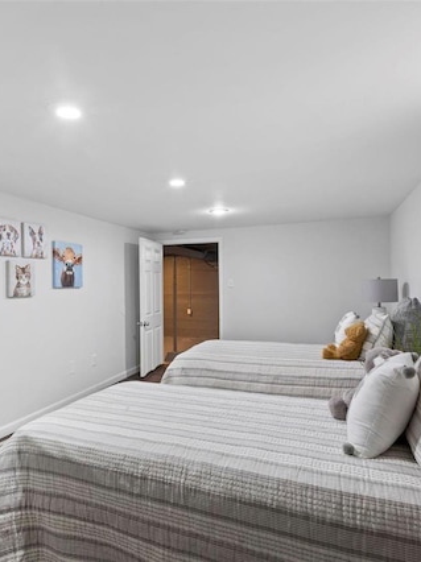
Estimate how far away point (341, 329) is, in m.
3.686
